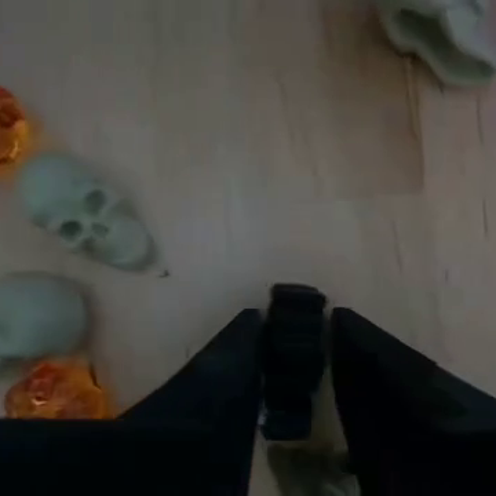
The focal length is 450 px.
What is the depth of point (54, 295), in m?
0.101
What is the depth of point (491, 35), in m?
0.119
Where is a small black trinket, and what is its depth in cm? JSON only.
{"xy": [292, 350], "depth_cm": 9.6}
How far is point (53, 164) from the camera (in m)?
0.101
